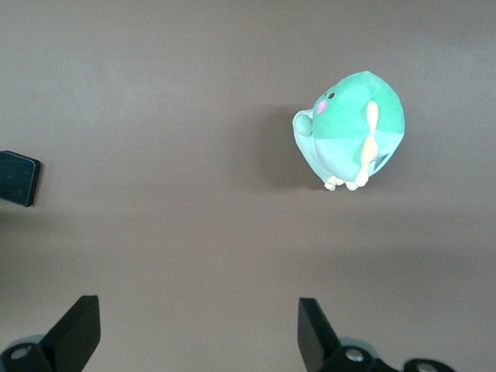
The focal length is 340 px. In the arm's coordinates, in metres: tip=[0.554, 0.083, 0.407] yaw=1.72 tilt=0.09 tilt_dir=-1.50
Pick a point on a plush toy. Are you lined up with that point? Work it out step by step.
Plush toy: at (351, 132)
Going straight down, the gripper lands at: (237, 191)
Offset right in the image ≈ 0.134 m
Offset up in the image ≈ 0.090 m
Image right, in the arm's axes = (cos(yaw), sin(yaw)) = (cos(1.72), sin(1.72)) = (-0.149, 0.989)
Image up, in the arm's axes = (-sin(yaw), cos(yaw)) = (-0.989, -0.149)
Move = offset right × image right + offset up × image up = 0.134 × (-0.149, 0.989) + 0.090 × (-0.989, -0.149) = (-0.109, 0.119) m
Goal = tip + move = (0.554, 0.083) + (-0.109, 0.119) = (0.445, 0.202) m
Length of the move = √((-0.109)² + 0.119²) = 0.161 m
Lined up (within 0.02 m)? 0.161 ≥ 0.02, so no
